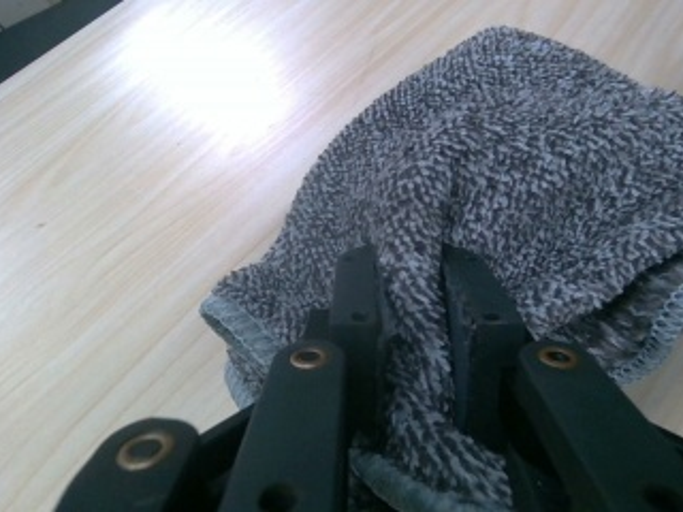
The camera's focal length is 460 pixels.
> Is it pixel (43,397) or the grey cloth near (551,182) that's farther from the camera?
pixel (43,397)
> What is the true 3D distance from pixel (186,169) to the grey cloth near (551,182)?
176 mm
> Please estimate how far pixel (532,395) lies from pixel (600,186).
56 mm
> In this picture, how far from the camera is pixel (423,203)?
98 mm
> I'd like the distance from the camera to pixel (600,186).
97 mm
